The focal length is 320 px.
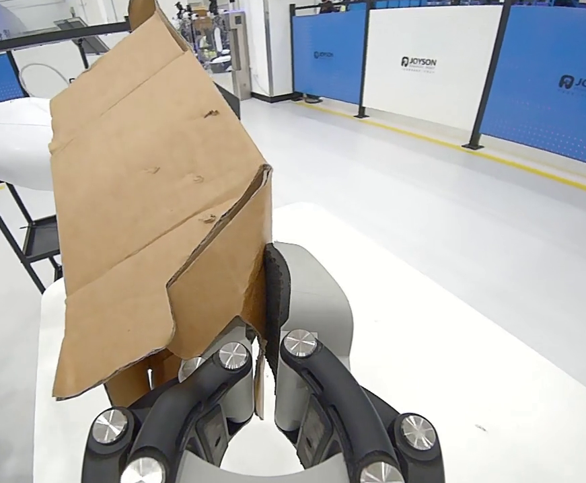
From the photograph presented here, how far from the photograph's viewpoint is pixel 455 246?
178.1 cm

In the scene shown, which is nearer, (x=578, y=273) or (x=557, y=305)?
(x=557, y=305)

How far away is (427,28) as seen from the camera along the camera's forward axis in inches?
118.20

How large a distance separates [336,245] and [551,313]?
1301 mm

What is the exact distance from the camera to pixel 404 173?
257.7 cm

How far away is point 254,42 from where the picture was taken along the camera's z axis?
433.4 centimetres

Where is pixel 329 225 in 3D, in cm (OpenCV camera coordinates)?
(6.5, -2.9, 69.3)

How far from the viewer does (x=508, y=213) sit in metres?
2.054

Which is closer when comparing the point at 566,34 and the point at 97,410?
the point at 97,410

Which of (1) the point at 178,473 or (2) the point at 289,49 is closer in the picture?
(1) the point at 178,473

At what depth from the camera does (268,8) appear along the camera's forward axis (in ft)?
13.194

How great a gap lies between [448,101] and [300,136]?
143.5 centimetres

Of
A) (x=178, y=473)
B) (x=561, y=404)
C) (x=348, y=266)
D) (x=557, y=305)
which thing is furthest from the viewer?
(x=557, y=305)

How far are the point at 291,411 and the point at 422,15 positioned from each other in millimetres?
3743

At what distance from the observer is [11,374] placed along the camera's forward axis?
1.144m

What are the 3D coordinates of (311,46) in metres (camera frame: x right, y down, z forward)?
(0.185, -2.385, 4.120)

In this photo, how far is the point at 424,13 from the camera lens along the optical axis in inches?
116.85

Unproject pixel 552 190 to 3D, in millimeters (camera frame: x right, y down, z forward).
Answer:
(1802, -351, 2298)

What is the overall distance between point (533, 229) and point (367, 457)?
2295mm

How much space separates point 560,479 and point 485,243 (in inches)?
67.25

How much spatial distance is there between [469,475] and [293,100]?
191.47 inches

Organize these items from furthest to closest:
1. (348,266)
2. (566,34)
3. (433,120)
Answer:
1. (433,120)
2. (566,34)
3. (348,266)

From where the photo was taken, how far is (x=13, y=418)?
100.0cm
